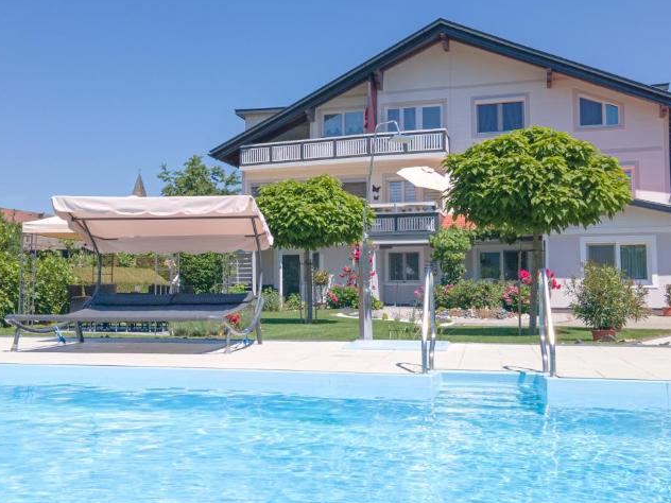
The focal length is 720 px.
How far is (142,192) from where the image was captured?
155 ft

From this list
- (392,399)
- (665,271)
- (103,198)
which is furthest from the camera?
(665,271)

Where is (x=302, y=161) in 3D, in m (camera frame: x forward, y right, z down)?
(29.68, -1.41, -3.72)

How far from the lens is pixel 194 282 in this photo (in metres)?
28.2

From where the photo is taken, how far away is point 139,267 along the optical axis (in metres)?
32.9

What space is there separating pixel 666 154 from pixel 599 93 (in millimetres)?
3242

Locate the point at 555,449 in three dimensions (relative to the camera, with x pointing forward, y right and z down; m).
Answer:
(6.32, 1.84, 1.66)

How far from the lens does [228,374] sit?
8.47 m

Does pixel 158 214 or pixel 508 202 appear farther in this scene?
pixel 508 202

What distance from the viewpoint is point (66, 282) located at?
17.6 metres

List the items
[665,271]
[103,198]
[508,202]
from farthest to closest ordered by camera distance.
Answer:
[665,271], [508,202], [103,198]

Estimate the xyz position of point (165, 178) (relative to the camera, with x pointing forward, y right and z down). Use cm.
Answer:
(4244, -1028, -439)

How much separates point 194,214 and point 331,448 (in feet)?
20.0

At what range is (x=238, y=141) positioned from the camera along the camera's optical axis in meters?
31.3

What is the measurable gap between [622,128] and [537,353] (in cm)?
1931

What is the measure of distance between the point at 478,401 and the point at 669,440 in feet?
6.25

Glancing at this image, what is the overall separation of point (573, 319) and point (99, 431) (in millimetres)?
17759

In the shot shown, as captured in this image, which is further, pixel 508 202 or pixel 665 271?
pixel 665 271

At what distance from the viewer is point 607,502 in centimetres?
499

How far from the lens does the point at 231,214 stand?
453 inches

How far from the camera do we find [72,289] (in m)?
15.8

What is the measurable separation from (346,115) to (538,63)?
26.6 ft

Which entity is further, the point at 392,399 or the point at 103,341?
the point at 103,341
